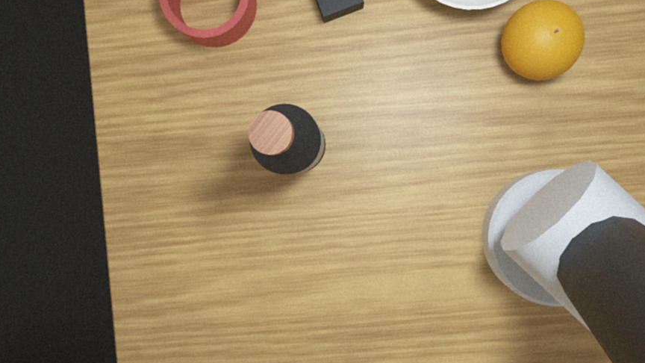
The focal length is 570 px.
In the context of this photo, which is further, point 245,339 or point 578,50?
point 245,339

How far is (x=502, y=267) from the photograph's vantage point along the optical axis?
58.1 cm

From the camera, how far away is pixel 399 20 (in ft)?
2.01

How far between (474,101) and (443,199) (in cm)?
11.1

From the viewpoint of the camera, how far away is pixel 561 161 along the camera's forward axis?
61.0cm

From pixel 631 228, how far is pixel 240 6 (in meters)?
0.40

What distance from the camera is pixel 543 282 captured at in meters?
0.49

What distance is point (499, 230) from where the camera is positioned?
22.85 inches

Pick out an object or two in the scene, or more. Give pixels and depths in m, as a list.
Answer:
- bottle [283,137]: 0.390 m

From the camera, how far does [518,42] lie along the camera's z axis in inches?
21.67

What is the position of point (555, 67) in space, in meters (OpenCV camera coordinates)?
(0.225, -0.110, 0.550)

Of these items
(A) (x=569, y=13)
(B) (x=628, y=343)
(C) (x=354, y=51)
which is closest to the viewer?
(B) (x=628, y=343)

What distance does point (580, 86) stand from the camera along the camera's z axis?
60.8 cm

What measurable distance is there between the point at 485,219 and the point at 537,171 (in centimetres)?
7.3

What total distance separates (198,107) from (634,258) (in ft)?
1.46

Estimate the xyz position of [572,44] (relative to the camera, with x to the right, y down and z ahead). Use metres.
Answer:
(0.238, -0.130, 0.541)

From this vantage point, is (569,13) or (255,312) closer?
(569,13)

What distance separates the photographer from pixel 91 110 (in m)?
1.44
